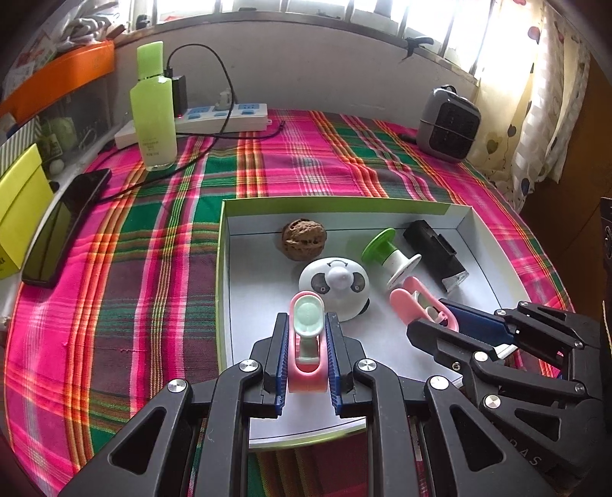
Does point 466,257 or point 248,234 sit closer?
point 248,234

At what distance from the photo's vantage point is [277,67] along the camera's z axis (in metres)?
0.371

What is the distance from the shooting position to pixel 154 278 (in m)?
0.145

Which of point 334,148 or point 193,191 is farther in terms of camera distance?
point 334,148

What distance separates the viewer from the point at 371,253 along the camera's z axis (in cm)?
15.9

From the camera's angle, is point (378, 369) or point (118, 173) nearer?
point (378, 369)

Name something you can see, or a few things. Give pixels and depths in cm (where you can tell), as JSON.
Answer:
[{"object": "black phone", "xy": [61, 229]}, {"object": "grey heater", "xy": [447, 124], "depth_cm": 30.2}, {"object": "walnut", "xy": [304, 239], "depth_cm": 15.2}, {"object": "panda-faced white dome", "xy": [334, 288], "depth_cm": 13.7}, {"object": "green bottle", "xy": [153, 110], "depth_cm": 16.9}, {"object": "white power strip", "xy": [214, 120], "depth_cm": 27.4}]

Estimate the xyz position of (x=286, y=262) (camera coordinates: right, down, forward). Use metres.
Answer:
(-0.014, 0.001, 0.167)

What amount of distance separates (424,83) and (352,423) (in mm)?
693

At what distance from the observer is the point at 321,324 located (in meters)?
0.107

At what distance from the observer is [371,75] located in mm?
409

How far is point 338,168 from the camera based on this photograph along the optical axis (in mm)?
251

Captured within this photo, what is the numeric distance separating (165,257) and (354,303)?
0.457ft

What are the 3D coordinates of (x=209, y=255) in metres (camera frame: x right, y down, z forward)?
(-0.070, -0.003, 0.161)

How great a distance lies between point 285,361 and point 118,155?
0.376 m

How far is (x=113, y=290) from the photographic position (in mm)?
131

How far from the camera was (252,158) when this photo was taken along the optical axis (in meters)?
0.243

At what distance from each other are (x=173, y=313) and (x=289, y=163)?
19.6cm
